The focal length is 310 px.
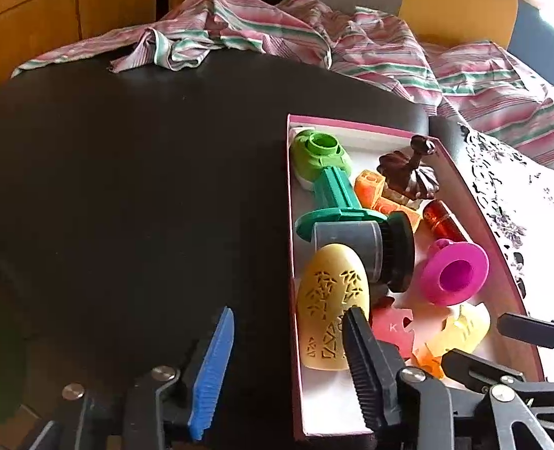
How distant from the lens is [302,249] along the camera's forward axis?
0.24m

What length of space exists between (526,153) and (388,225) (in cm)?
62.8

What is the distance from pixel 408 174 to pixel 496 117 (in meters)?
0.55

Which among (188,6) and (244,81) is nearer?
(244,81)

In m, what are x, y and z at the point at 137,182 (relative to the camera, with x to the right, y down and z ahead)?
(-0.136, -0.042, 0.280)

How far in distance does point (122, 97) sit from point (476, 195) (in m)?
0.50

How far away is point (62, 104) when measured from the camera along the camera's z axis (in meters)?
0.38

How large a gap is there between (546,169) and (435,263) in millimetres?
481

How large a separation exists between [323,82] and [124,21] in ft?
2.79

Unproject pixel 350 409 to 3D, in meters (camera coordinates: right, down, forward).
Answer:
(0.044, 0.113, 0.163)

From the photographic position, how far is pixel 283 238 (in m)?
0.26

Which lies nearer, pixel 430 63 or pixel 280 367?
pixel 280 367

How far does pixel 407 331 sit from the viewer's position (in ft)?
0.66

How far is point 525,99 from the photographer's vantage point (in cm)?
53.1

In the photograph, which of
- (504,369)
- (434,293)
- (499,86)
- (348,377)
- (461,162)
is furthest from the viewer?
(499,86)

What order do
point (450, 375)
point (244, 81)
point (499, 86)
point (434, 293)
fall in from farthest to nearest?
point (499, 86) → point (244, 81) → point (434, 293) → point (450, 375)

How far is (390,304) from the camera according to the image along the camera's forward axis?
0.662 feet

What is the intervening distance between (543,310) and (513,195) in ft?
0.63

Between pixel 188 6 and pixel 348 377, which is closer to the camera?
pixel 348 377

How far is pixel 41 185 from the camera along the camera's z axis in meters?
0.27

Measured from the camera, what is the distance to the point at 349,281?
169 mm

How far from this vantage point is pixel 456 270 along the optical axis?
0.21 m

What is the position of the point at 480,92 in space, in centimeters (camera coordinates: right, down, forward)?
(50.2, -33.3, 60.2)
